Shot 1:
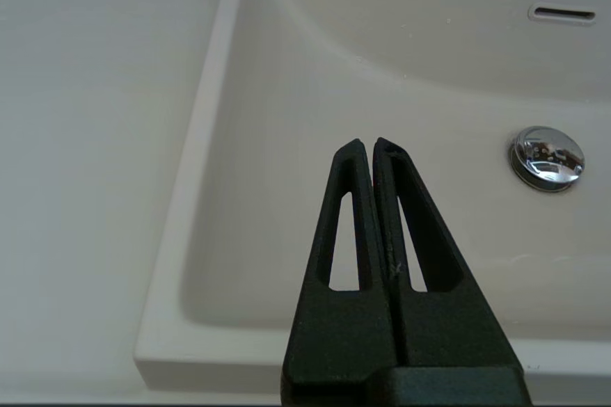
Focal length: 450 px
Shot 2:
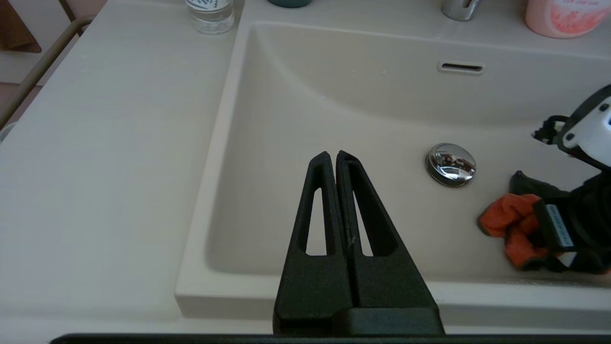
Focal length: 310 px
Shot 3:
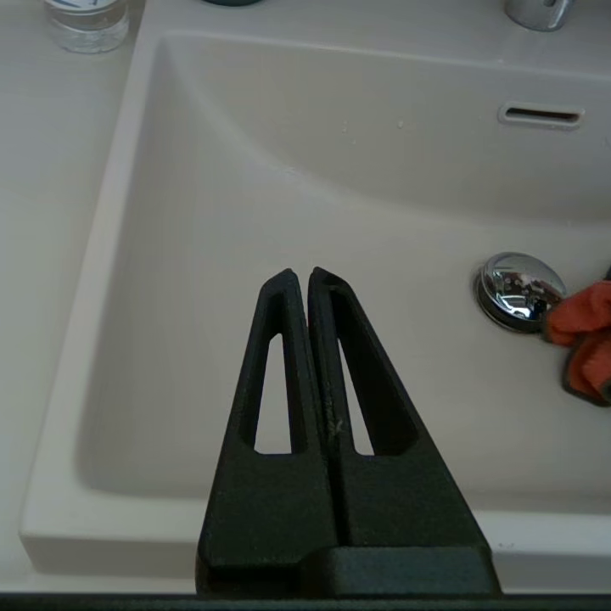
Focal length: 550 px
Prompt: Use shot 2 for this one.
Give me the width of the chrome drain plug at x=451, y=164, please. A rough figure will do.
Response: 0.07 m

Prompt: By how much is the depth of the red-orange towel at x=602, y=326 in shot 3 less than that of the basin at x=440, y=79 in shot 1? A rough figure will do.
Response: 0.08 m

